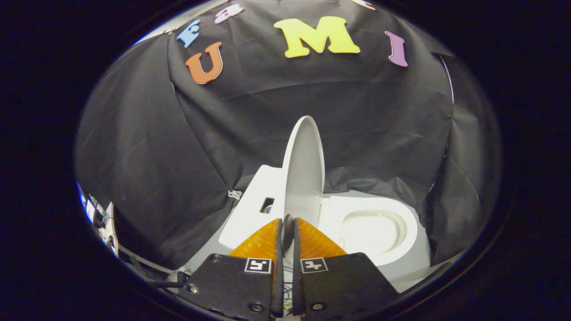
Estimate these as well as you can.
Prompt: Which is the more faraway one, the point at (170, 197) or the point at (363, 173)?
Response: the point at (363, 173)

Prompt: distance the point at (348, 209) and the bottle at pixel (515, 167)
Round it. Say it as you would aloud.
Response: bottle not found

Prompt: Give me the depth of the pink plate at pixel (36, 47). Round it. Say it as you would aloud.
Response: not in this picture

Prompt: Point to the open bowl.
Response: (368, 234)

